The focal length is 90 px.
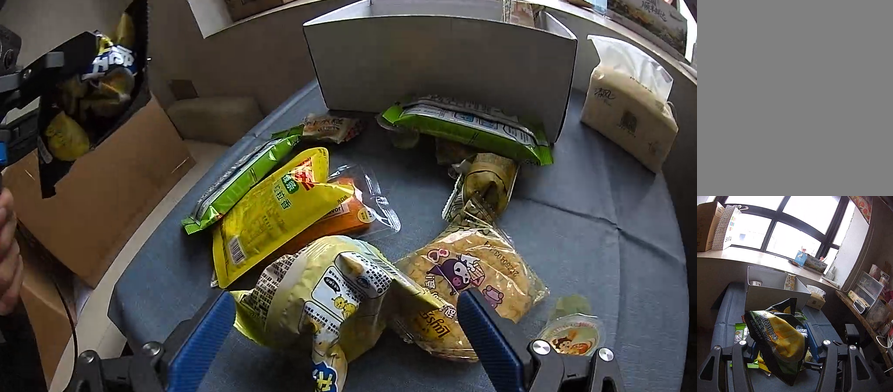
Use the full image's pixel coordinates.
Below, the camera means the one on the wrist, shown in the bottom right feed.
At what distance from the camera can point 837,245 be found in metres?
0.975

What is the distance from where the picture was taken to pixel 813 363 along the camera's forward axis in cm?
17.2

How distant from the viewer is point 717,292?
434 mm

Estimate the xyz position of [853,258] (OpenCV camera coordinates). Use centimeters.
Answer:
(59.9, -36.5, 75.5)

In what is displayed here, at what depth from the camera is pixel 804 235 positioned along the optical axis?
98.9 centimetres

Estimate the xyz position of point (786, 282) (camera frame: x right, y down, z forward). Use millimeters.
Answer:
(-45, -65, 513)

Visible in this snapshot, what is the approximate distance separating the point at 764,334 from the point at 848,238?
118.8 cm

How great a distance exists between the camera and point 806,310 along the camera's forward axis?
52.7 centimetres

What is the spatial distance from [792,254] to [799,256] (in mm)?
158

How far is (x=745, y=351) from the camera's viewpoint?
5.9 cm

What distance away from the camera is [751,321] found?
2.65 inches

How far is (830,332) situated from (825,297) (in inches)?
16.81

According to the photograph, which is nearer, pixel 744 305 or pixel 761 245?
pixel 744 305

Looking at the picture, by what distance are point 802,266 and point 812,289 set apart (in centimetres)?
43.8

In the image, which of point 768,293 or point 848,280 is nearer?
point 768,293

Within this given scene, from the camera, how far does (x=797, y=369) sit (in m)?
0.073

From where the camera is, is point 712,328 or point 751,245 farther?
point 751,245
